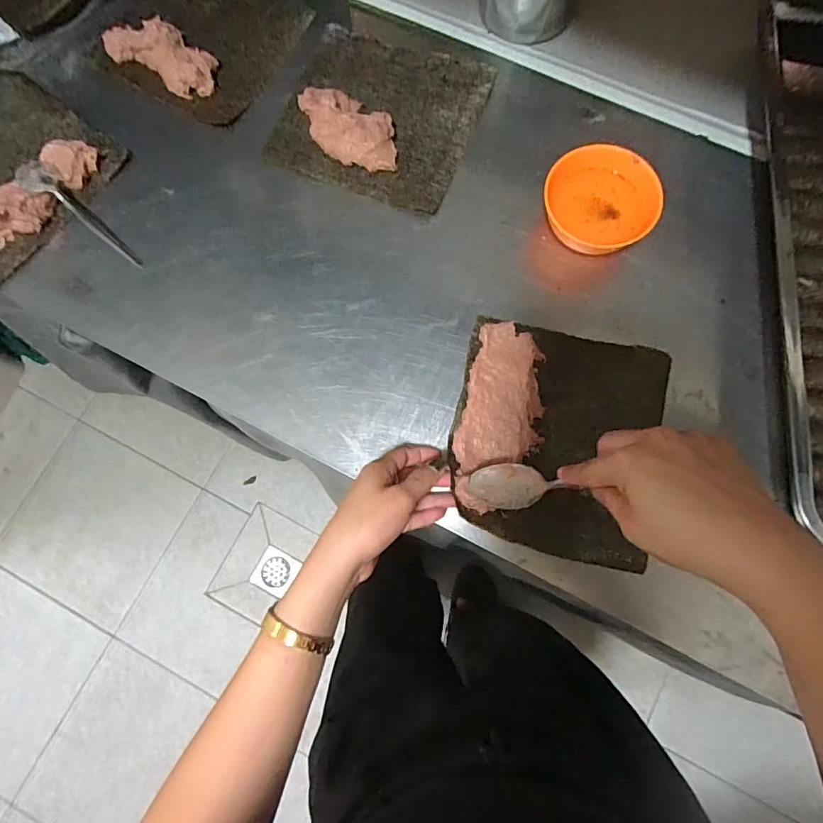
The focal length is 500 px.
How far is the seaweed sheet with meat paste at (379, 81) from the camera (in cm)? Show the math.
Edge pixels: (289, 99), (462, 160)
True span ~ 19.2 cm
Span in pixels = sqrt((462 - 289)**2 + (160 - 99)**2) = 183 px
Depth = focal length * true span / span in pixels = 500 * 19.2 / 183 = 52.5 cm
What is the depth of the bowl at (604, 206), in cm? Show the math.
Edge pixels: (543, 199), (664, 199)
True span ~ 11.8 cm
Span in pixels = 664 - 543 = 121 px
Depth = focal length * true span / span in pixels = 500 * 11.8 / 121 = 48.8 cm
